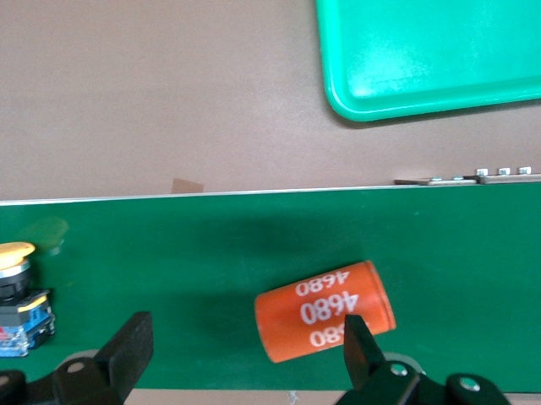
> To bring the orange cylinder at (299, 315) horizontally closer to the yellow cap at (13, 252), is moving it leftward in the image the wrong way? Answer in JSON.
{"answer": "no"}
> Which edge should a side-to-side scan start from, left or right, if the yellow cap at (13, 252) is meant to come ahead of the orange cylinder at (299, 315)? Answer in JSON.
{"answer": "left"}
